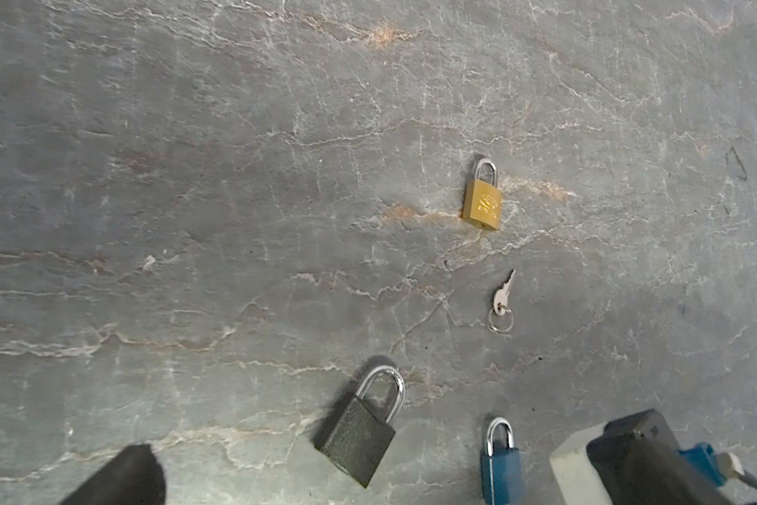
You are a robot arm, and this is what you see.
The gripper needs to line up with the gold padlock at (483, 205); what side-to-side move does that take?

right by 6.5 centimeters

you're the gripper. is the black padlock at (362, 430) less than 30 centimeters from your fingertips?

yes

how far is the gold padlock at (483, 205) in front of gripper along the direction its pointing

20.1 centimeters

